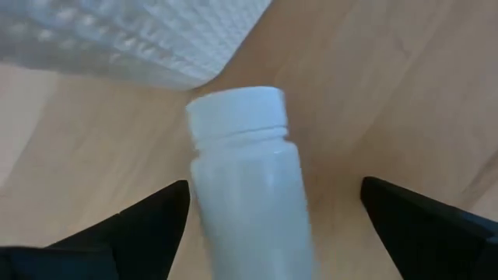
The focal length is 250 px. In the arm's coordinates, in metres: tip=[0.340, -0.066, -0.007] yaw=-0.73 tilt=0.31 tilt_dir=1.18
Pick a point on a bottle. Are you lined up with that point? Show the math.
Bottle: pixel (247, 183)
Going straight down, the gripper lands at: (274, 186)
Offset right in the image ~ -0.008 m
Offset up in the image ~ 0.008 m
Image right, in the arm's axes = (cos(yaw), sin(yaw)) = (cos(-0.73), sin(-0.73)) = (0.745, -0.667)
Image up, in the arm's axes = (-sin(yaw), cos(yaw)) = (0.667, 0.745)
Move = offset right * image right + offset up * image up = -0.008 * (0.745, -0.667) + 0.008 * (0.667, 0.745) = (-0.001, 0.011) m
Goal = tip + move = (0.340, -0.066) + (-0.001, 0.011) = (0.339, -0.055) m
Length of the move = sqrt((-0.001)**2 + 0.011**2) = 0.011 m
Lined up (within 0.02 m)? 0.011 < 0.02, so yes
